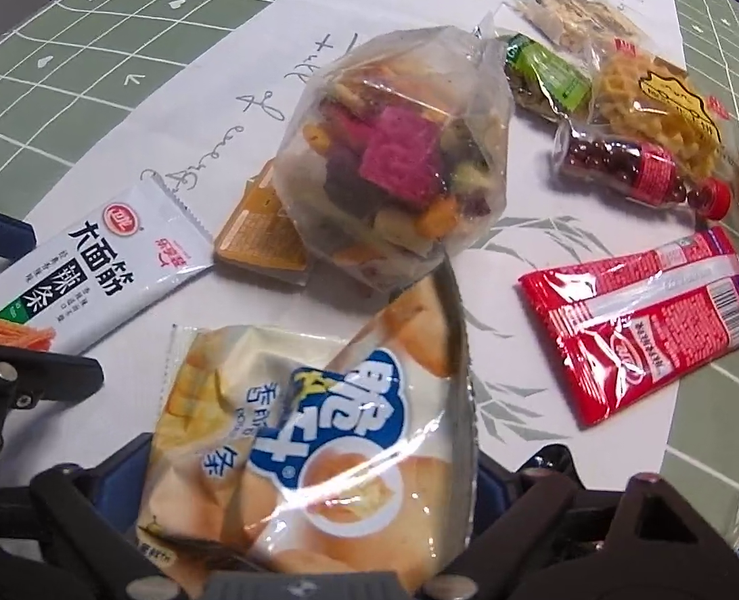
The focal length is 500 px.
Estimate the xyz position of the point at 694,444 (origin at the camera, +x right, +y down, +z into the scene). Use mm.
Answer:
(133, 55, 168)

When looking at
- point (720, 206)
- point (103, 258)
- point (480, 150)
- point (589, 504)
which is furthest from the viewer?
point (720, 206)

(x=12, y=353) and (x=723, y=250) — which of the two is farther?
(x=723, y=250)

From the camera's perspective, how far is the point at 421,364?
10.4 cm

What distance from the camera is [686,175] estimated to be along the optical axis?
216mm

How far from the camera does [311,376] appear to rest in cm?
10.1

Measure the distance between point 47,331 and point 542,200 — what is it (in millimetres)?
217

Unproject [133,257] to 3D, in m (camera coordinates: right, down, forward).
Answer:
(-0.091, -0.017, 0.183)

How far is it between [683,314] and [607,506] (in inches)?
5.80

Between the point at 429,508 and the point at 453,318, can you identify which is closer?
the point at 429,508

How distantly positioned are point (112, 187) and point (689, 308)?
26.6 centimetres

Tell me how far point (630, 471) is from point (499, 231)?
111 millimetres

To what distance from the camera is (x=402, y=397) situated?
9.7cm

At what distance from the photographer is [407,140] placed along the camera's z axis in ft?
0.47

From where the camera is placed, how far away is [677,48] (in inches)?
13.41

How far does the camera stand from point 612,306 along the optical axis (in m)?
0.19

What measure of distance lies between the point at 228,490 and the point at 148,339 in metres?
0.10

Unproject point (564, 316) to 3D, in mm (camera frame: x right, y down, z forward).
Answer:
(74, 6, 183)

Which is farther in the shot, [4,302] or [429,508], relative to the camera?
[4,302]

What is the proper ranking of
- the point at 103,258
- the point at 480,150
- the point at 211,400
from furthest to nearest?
the point at 103,258
the point at 480,150
the point at 211,400

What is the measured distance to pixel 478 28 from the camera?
0.30 meters

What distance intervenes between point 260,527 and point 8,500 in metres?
0.05

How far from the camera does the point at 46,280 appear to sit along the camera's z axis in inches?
6.81
